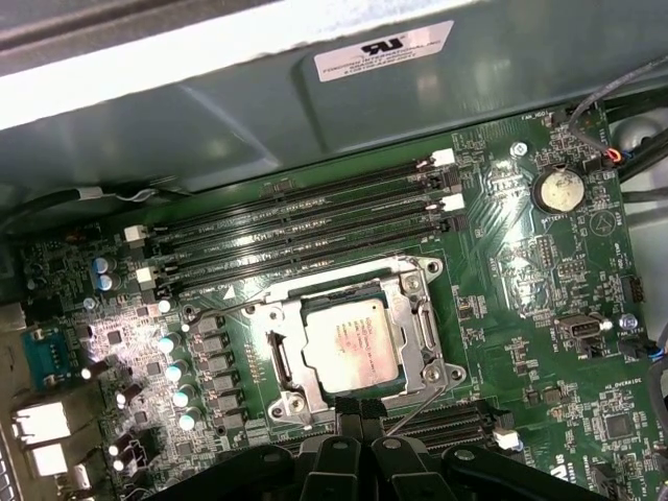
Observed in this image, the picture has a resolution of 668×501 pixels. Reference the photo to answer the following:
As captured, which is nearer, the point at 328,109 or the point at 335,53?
the point at 335,53

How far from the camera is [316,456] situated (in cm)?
10.2

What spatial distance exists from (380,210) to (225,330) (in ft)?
0.33

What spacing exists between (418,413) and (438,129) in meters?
0.14

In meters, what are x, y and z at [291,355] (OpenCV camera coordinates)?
(-0.021, 0.049, 0.204)

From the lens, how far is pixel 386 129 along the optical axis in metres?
0.18

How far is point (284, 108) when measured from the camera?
0.12 meters

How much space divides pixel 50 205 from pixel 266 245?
91 mm

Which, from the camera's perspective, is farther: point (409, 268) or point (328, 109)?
point (409, 268)

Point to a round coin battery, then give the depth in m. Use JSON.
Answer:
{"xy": [555, 190], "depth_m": 0.193}

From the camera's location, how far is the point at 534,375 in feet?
0.68

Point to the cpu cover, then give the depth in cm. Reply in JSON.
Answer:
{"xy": [409, 312], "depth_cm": 19.9}

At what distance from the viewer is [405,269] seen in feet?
0.66

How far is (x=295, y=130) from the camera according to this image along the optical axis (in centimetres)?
14.3

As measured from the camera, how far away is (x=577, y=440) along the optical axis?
0.21 metres

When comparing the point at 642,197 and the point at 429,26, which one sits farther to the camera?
the point at 642,197

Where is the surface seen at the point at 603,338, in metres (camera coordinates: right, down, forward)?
(0.134, 0.041, 0.203)

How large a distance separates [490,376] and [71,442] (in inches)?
8.18

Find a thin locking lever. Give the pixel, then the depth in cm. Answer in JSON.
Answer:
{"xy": [406, 416], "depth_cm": 20.9}

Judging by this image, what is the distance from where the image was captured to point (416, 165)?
0.20 m
